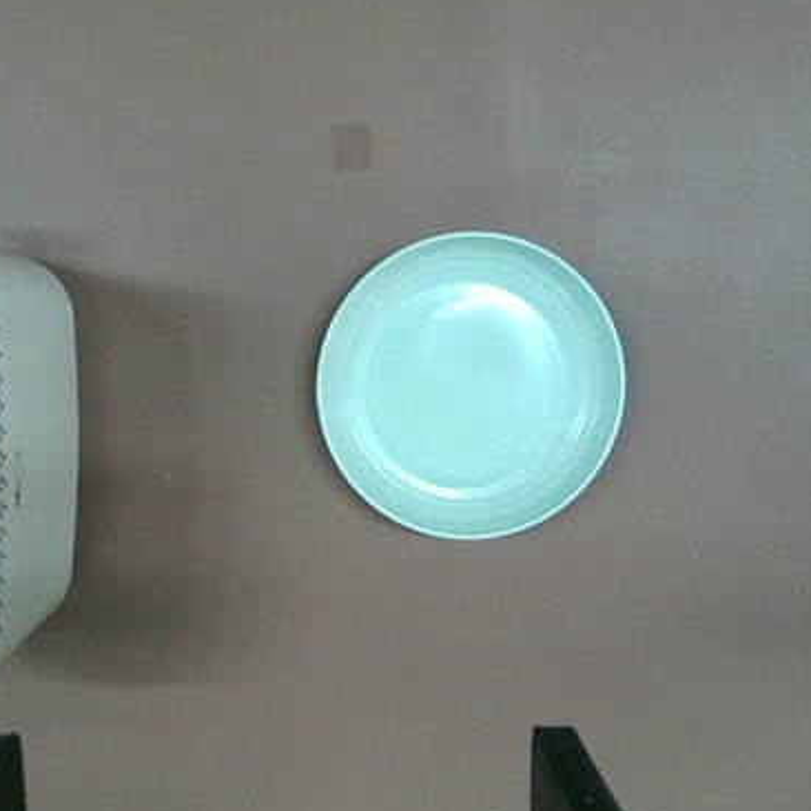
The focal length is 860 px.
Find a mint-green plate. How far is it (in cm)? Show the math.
Pixel: (470, 377)
Edge pixels: (317, 385), (623, 385)
Apparent span = 623 - 317 = 306 px
Physical span ~ 19.8 cm
Depth = focal length * physical span / apparent span = 860 * 19.8 / 306 = 55.6 cm
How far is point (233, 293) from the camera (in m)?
0.569
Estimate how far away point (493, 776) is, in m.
0.608
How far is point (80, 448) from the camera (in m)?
0.580
